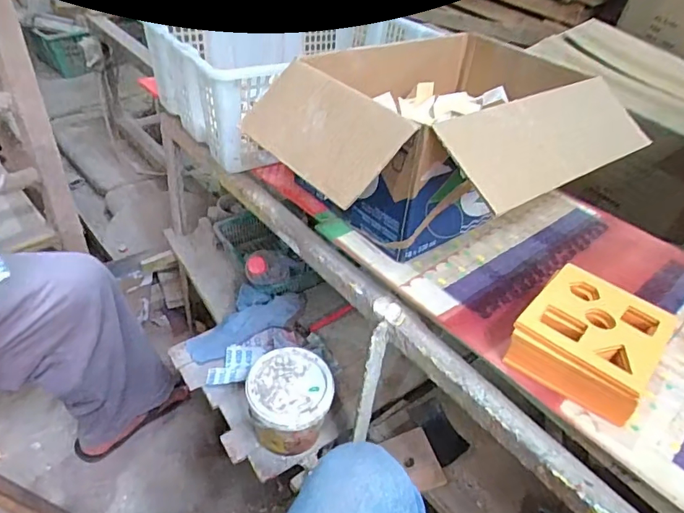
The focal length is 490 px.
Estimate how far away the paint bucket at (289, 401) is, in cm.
75.5
